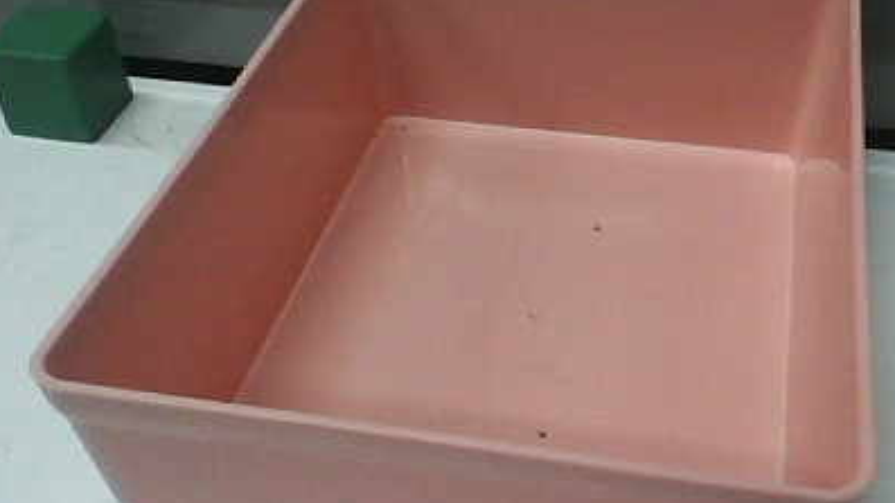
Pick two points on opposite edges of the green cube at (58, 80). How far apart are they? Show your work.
Actual size: about 7.0 cm
Edges: (36, 8), (76, 140)
Size in pixels = sqrt((76 - 36)^2 + (140 - 8)^2) = 138 px
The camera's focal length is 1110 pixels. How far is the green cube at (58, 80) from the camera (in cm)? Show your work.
Distance = focal length * actual size / size in pixels = 1110 * 7.0 / 138 = 56.3 cm
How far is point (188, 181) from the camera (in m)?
0.395
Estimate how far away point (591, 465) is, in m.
0.296
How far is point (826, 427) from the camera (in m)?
0.352
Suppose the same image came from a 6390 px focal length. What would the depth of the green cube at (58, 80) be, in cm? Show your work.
Distance = focal length * actual size / size in pixels = 6390 * 7.0 / 138 = 324.1 cm
